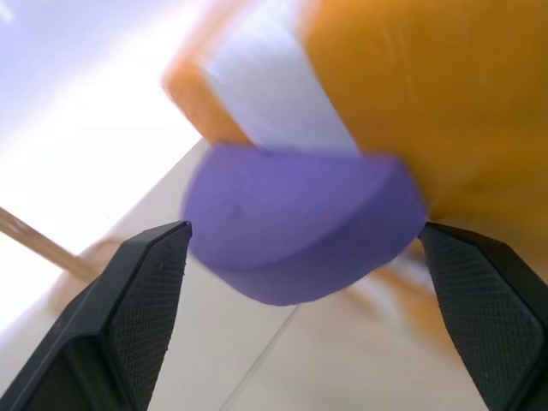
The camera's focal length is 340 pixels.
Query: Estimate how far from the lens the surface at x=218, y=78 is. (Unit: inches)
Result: 3.6
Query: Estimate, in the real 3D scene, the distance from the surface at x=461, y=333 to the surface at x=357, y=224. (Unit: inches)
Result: 1.4
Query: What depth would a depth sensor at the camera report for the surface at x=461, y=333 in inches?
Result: 3.1
